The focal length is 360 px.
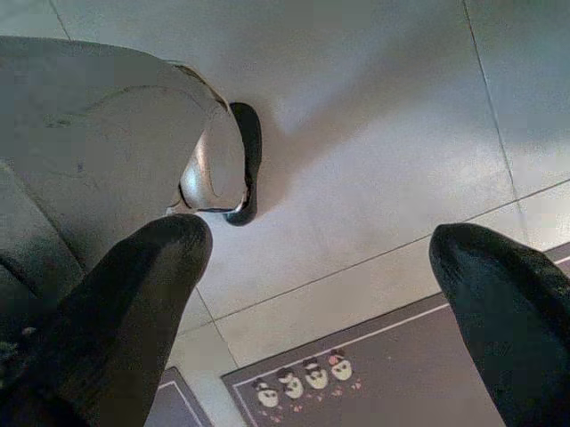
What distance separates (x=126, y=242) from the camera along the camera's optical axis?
3.08 inches

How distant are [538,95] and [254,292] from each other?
55.1cm

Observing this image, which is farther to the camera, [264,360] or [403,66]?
[264,360]

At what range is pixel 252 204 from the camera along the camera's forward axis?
0.587 m

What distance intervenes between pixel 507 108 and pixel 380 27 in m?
0.234

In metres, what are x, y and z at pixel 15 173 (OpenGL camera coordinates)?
(-0.062, 0.008, -0.082)

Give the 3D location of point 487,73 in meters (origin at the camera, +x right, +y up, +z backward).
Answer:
(0.303, 0.203, -0.537)

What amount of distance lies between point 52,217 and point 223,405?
71.0 centimetres

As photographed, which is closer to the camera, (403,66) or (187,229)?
(187,229)

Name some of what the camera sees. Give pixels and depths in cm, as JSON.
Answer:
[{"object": "grey mat", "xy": [374, 374], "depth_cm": 66.7}]

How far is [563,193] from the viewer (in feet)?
1.927

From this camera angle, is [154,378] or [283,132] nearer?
[154,378]

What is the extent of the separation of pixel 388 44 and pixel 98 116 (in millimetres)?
505

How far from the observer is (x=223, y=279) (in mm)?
631

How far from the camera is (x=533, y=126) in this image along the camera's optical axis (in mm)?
559

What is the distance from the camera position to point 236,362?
26.24 inches

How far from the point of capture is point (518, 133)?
56.3 centimetres

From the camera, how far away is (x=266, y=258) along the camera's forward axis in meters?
0.621
